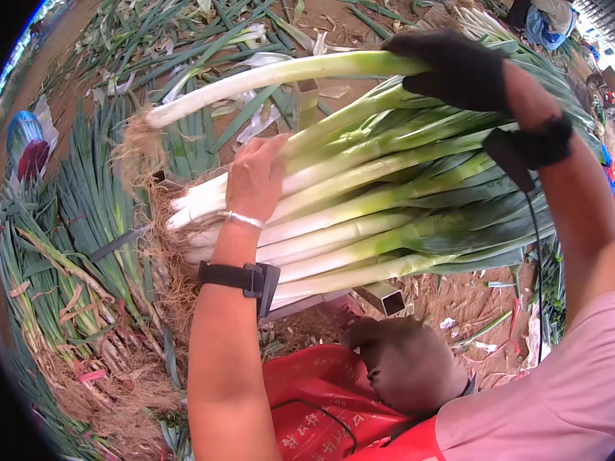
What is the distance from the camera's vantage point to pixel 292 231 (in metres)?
0.320

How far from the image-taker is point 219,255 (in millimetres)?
248

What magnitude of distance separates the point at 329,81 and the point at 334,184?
1.999ft

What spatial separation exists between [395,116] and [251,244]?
0.828 feet

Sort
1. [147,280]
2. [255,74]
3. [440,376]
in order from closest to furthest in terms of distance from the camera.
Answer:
[255,74] < [440,376] < [147,280]

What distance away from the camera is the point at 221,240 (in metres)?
0.259

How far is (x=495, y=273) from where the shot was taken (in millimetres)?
731

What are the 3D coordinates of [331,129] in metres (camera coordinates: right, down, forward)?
(0.030, -0.137, 0.297)

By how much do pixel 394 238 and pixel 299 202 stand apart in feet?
0.433

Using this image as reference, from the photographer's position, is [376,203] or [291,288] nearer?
[376,203]

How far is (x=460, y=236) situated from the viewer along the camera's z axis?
0.256m

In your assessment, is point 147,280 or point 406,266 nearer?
point 406,266

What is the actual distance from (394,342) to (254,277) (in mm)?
210

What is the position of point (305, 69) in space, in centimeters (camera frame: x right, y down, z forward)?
(-0.6, -15.7, 19.2)

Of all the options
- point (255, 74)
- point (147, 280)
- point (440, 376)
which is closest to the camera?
point (255, 74)

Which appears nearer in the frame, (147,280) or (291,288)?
(291,288)

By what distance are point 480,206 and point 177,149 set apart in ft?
2.502

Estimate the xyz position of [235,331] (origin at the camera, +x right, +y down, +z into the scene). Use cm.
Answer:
(-7.1, 9.6, 20.5)

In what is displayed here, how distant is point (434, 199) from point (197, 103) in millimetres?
316

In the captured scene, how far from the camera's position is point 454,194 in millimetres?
263

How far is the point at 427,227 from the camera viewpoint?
0.904 ft

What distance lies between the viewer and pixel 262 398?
0.617 ft

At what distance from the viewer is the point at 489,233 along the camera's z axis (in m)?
0.240
